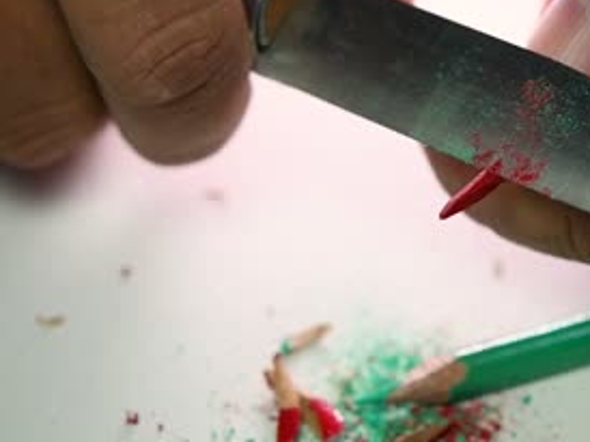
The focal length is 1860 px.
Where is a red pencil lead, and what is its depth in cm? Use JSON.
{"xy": [472, 192], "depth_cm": 31.5}
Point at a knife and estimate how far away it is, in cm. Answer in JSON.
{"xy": [496, 100], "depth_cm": 31.3}
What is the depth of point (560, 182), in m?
0.31
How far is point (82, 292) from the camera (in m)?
0.36
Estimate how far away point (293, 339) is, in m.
0.35
